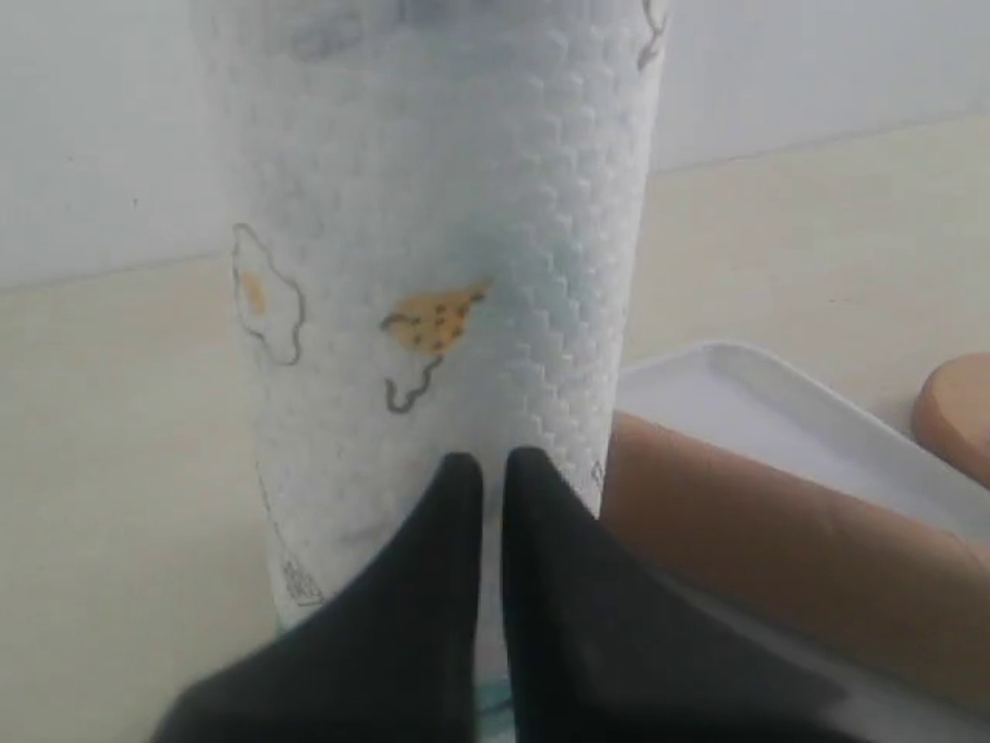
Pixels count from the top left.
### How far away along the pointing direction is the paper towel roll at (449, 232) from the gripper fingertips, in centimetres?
1.1 centimetres

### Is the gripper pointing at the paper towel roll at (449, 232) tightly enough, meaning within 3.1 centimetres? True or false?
false

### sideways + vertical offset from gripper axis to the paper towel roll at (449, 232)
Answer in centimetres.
left by 0.8 centimetres, up by 4.6 centimetres

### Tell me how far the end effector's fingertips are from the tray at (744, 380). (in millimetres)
315 millimetres

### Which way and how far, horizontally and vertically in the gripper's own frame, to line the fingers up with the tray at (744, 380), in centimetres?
right by 13.2 centimetres, down by 9.2 centimetres

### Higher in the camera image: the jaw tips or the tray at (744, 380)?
the tray at (744, 380)

